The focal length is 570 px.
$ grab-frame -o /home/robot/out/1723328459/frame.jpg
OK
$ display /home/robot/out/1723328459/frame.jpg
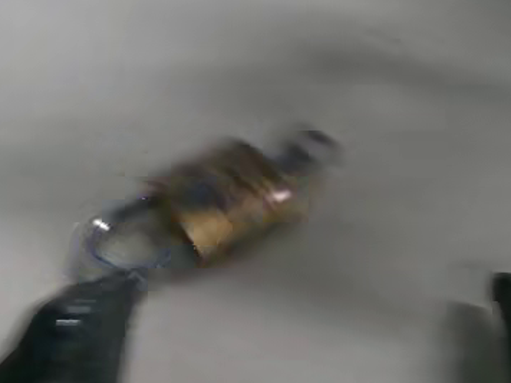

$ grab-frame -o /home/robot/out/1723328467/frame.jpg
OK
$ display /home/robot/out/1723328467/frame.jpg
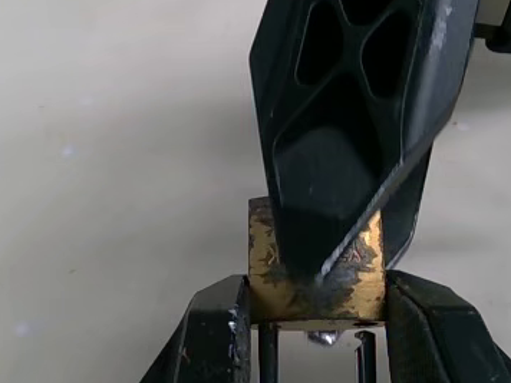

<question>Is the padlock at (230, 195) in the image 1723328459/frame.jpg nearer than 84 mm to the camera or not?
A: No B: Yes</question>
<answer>A</answer>
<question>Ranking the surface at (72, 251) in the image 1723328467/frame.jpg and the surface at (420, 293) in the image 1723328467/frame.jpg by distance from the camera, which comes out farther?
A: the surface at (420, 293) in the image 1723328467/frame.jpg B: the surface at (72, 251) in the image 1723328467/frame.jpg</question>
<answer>B</answer>
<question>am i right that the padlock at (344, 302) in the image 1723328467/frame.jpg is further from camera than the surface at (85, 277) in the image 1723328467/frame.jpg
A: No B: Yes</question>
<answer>A</answer>
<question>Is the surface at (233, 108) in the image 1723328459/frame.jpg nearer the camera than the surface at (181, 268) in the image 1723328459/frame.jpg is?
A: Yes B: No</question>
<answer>B</answer>
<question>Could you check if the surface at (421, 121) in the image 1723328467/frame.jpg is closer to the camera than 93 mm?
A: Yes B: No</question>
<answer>A</answer>
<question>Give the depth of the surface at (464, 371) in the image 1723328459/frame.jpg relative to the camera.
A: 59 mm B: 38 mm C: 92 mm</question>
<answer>C</answer>
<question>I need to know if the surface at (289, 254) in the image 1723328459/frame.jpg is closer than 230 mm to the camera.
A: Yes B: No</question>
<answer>A</answer>
